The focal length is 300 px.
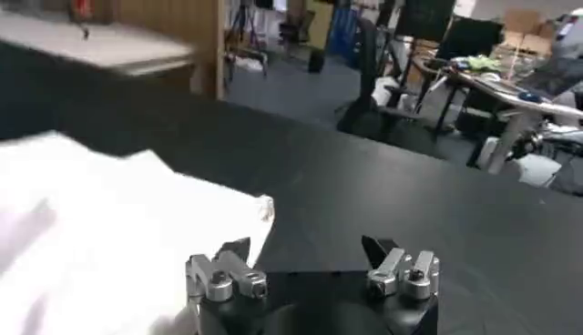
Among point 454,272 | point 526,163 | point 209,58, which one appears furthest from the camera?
point 526,163

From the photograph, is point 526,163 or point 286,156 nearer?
point 286,156

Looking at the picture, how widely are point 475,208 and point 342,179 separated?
0.190 meters

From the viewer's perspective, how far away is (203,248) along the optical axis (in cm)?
23.5

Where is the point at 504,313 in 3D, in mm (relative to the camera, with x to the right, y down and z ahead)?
(182, 123, 253)

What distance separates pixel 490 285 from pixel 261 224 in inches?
8.88

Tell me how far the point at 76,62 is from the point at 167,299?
60.9 cm

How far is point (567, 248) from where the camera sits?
365mm

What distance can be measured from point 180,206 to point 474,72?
2.091 metres

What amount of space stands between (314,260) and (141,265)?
13.7cm

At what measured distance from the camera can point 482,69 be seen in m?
1.850

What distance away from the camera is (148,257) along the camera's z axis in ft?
0.704

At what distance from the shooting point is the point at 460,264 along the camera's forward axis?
297 millimetres

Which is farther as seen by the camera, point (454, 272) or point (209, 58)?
point (209, 58)

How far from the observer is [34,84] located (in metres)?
0.459

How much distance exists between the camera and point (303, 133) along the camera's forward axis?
50.8 cm

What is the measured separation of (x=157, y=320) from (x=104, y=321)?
0.029 m

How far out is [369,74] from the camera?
160.0 centimetres

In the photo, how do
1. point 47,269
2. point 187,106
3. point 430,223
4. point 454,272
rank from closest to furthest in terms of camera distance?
point 47,269 < point 454,272 < point 430,223 < point 187,106

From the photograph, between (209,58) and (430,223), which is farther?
(209,58)

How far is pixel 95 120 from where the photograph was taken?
0.400 metres

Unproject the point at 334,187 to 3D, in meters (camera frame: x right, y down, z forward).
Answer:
(0.052, 0.020, 0.378)

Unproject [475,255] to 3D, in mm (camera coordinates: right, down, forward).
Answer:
(195, 90, 316)
